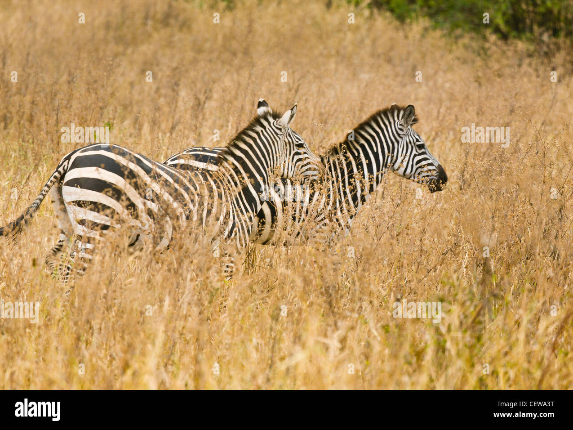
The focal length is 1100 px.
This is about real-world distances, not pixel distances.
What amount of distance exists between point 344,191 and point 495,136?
3.93m

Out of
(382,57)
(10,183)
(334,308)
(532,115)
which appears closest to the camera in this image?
(334,308)

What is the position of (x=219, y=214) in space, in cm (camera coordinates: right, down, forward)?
(-44, 0, 725)

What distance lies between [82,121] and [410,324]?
6.88 meters

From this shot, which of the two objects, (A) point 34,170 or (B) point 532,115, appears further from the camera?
(B) point 532,115

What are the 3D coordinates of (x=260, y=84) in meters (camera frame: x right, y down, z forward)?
(-0.36, -1.80, 15.21)

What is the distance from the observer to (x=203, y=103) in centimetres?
1345

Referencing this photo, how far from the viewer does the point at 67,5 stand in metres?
22.1

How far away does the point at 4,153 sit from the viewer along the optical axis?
1179cm

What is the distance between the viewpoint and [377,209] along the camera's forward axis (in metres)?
7.78

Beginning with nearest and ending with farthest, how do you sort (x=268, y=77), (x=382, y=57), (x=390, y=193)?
1. (x=390, y=193)
2. (x=268, y=77)
3. (x=382, y=57)

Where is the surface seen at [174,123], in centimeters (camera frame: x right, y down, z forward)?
(-138, -113, 1347)

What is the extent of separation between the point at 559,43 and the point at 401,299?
1503 centimetres

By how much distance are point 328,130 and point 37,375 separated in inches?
333

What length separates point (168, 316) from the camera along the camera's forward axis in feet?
20.3

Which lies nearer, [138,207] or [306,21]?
[138,207]

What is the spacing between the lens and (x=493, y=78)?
17.7 meters

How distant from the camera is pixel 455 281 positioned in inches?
223

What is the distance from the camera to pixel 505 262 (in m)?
8.00

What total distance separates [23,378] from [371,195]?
3.71m

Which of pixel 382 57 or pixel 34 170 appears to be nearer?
pixel 34 170

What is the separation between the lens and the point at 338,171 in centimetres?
881

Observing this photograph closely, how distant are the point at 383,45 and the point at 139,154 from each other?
50.0 ft
